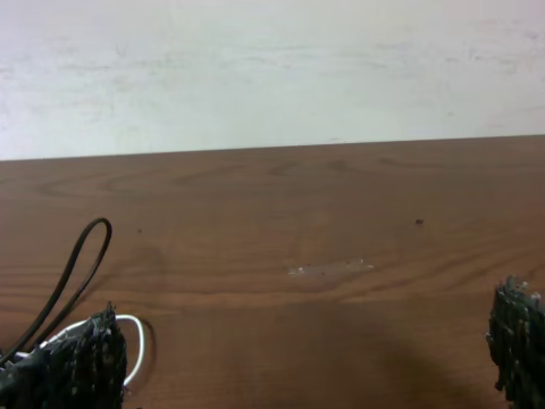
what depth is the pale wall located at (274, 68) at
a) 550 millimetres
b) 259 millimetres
a
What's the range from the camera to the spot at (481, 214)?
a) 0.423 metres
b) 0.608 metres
a
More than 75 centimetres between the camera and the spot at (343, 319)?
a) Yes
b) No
b
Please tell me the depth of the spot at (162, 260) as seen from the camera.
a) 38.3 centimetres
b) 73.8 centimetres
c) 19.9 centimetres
a
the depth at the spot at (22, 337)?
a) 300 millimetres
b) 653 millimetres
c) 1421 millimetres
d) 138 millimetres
a
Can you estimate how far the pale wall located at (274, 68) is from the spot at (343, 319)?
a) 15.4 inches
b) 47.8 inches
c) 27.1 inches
a
